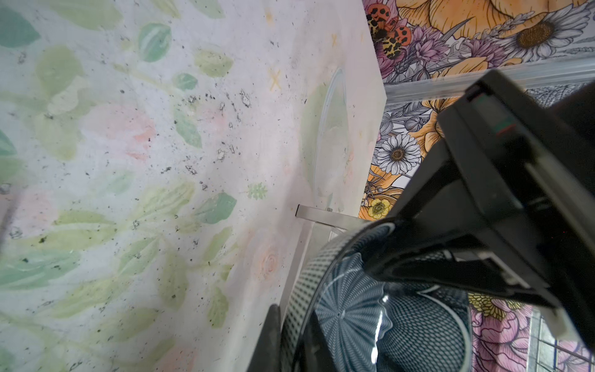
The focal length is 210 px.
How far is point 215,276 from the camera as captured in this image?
0.244m

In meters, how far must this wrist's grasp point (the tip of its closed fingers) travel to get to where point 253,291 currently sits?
0.223

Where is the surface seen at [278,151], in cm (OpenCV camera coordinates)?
(-2.0, -6.1, 30.0)

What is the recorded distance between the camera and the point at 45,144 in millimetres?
131

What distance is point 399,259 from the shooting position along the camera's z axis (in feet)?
0.380

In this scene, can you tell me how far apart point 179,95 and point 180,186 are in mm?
77

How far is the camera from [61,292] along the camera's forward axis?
14.5 centimetres

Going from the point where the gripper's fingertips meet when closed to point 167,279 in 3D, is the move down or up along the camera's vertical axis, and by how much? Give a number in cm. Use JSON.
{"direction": "down", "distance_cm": 2.4}

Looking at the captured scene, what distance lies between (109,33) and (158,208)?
12.5 cm

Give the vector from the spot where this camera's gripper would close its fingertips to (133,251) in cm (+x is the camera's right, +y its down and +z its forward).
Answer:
(-13.2, -0.7, 8.1)

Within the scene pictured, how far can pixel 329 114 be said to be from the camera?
0.399 m

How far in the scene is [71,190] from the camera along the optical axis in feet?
0.468

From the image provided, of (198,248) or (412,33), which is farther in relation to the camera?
(412,33)

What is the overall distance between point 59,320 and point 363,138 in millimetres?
590

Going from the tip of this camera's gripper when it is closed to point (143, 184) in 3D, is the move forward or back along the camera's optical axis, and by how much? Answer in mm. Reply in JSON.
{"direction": "forward", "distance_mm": 81}

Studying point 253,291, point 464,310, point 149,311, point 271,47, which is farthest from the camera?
point 253,291

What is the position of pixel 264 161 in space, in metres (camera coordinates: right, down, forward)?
(-0.036, -0.044, 0.282)

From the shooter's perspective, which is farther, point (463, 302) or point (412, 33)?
point (412, 33)

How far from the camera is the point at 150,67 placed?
169 millimetres

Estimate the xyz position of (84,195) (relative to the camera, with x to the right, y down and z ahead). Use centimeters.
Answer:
(-14.7, -0.1, 14.8)

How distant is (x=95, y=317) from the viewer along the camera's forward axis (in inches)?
6.34

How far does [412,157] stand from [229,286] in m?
0.598

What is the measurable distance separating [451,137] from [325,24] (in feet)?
1.187

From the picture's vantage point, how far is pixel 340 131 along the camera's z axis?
0.444 m

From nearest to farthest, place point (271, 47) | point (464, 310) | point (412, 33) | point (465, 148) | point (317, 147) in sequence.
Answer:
point (465, 148), point (464, 310), point (271, 47), point (317, 147), point (412, 33)

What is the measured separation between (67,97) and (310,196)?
1.029ft

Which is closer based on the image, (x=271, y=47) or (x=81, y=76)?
(x=81, y=76)
